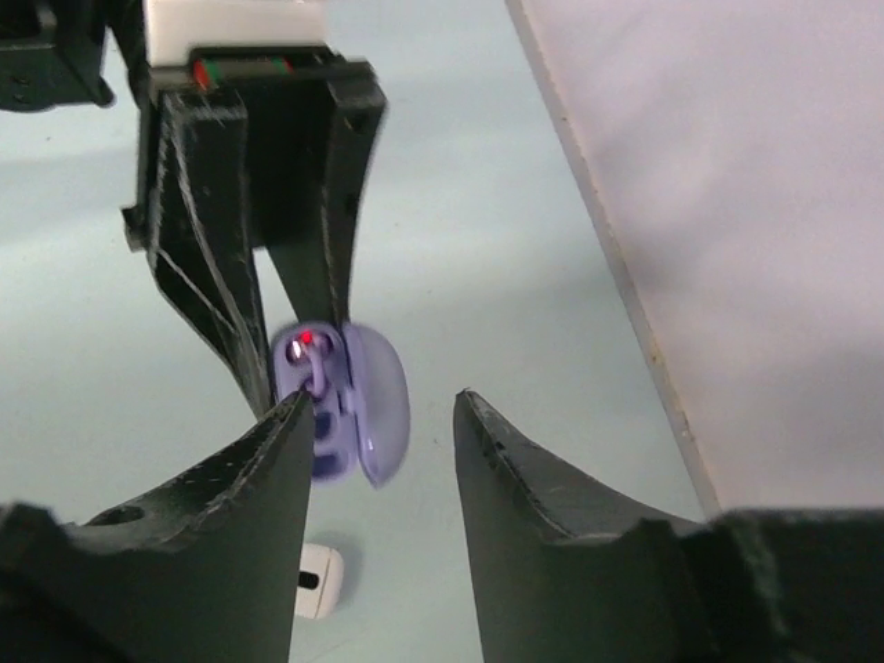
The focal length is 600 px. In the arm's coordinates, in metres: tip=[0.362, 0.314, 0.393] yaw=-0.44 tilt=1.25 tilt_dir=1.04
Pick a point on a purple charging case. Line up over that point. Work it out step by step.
Purple charging case: pixel (362, 404)
Spot straight below the gripper: (270, 506)
Gap right in the picture ≈ 0.008 m
Gap up in the picture ≈ 0.015 m
Picture right, in the arm's axes = (cos(yaw), sin(yaw)) = (cos(-0.44), sin(-0.44)) = (0.905, -0.426)
Picture up, in the arm's axes = (-sin(yaw), cos(yaw)) = (0.426, 0.905)
Move = gap right × picture right + gap up × picture up = 0.008 × (0.905, -0.426) + 0.015 × (0.426, 0.905) = (0.014, 0.010) m
Target = tip + move = (0.362, 0.314) + (0.014, 0.010) = (0.376, 0.324) m
Length of the move = √(0.014² + 0.010²) = 0.017 m
Lined up to begin with (within 0.02 m)? 0.017 < 0.02, so yes
